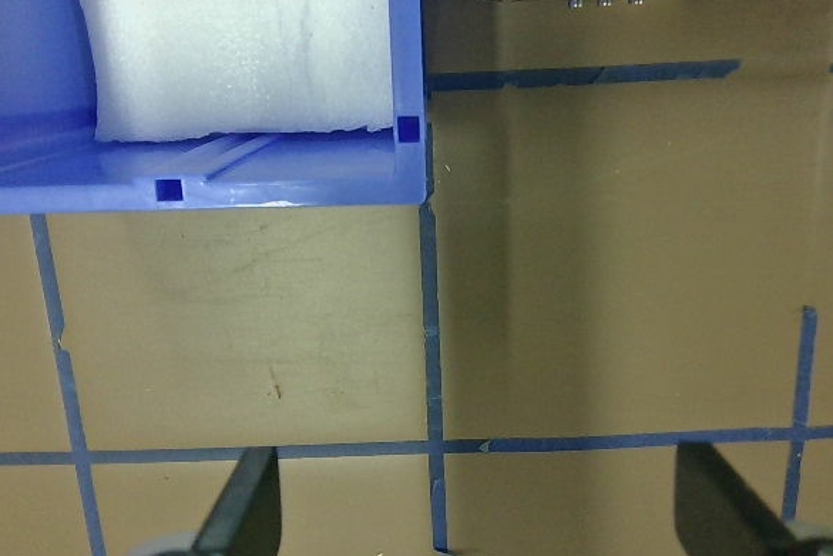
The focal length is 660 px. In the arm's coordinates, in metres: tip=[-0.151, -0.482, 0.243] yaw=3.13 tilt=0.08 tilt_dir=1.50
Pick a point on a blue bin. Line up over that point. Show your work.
Blue bin: at (33, 157)
Where the gripper would land: (445, 237)
Gap right in the image ≈ -0.198 m
Gap up in the image ≈ 0.061 m
Image right, in the arm's axes = (cos(yaw), sin(yaw)) = (cos(3.13), sin(3.13)) = (-1.000, 0.012)
Image up, in the arm's axes = (-sin(yaw), cos(yaw)) = (-0.012, -1.000)
Move = gap right × image right + gap up × image up = -0.198 × (-1.000, 0.012) + 0.061 × (-0.012, -1.000) = (0.197, -0.063) m
Goal = tip + move = (-0.151, -0.482) + (0.197, -0.063) = (0.046, -0.545) m
Length of the move = √(0.197² + (-0.063)²) = 0.207 m
Lined up before the move (within 0.02 m)? 0.207 ≥ 0.02, so no
